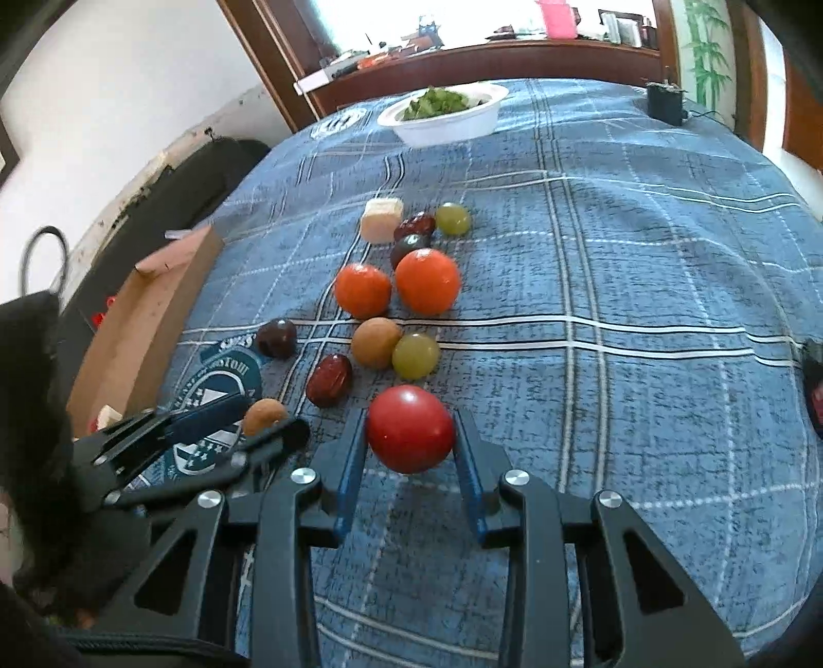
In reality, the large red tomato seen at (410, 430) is 3 centimetres wide.
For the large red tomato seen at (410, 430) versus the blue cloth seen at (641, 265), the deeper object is the blue cloth.
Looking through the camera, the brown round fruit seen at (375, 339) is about 15 centimetres away.
